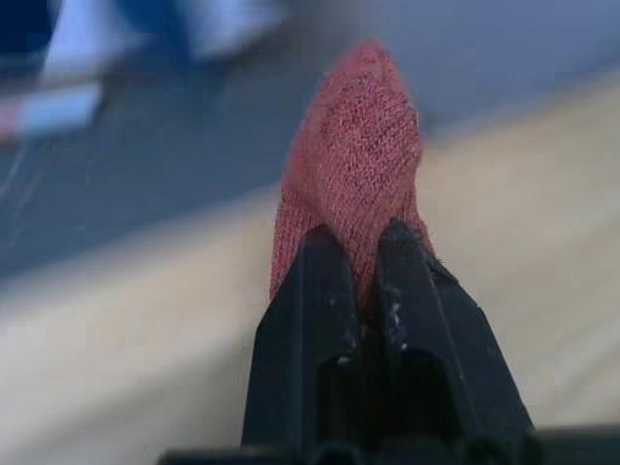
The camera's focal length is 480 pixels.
How far away from the viewer does the spot at (597, 251) sit? (Unit: metres) -> 0.189 metres, roughly.
How far is the spot at (361, 174) away from the spot at (321, 110)? (Unit: metres) -> About 0.017 metres.
am i right that the spot at (361, 174) is further from camera than the spot at (185, 313) -> No.
Tell me the distance from the camera to the spot at (321, 110). (Unit: metres) -> Estimated at 0.090 metres.
Between the spot at (144, 373) and the spot at (401, 377), what's closest to the camera? -> The spot at (401, 377) is closer.
Tell me the distance from the viewpoint to the spot at (530, 376). (Unit: metres) -> That's 0.160 metres.
